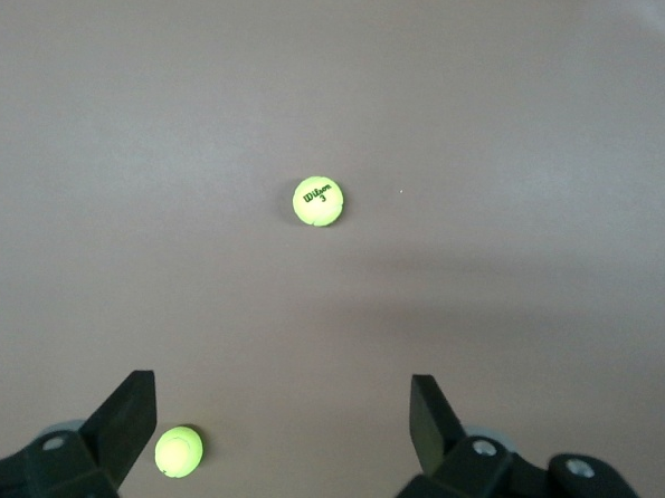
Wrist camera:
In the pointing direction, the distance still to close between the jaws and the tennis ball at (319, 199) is 0.422 m.
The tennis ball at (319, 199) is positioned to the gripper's right.
